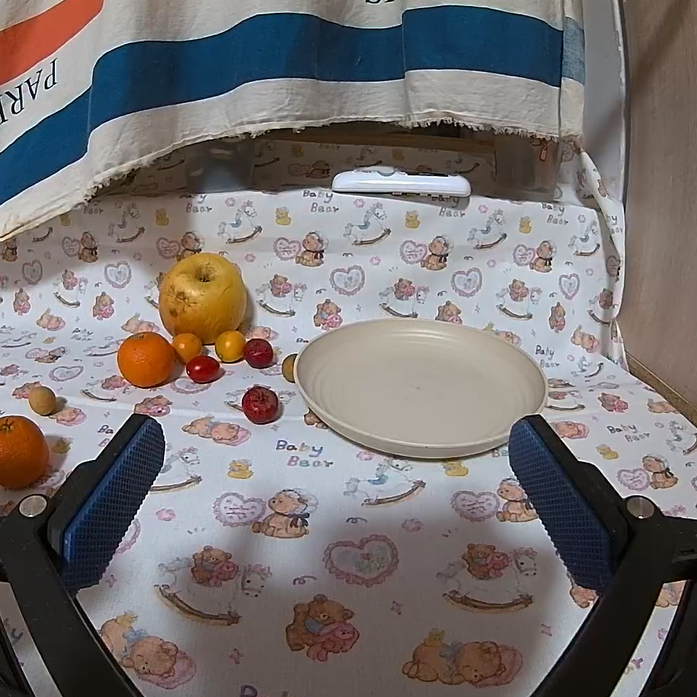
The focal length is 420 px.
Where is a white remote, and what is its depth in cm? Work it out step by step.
Pixel: (402, 183)
Edges: (333, 178), (470, 185)
Apparent span = sqrt((470 - 333)**2 + (185 - 178)**2) = 137 px
Actual span ~ 14.0 cm
Distance = focal length * actual span / apparent span = 420 * 14.0 / 137 = 42.9 cm
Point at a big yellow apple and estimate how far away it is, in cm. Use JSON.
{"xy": [202, 303], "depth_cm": 36.5}
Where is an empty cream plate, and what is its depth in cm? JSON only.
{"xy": [423, 387], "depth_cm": 32.4}
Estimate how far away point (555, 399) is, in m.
0.325
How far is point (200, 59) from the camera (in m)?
0.341
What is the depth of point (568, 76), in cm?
31.3
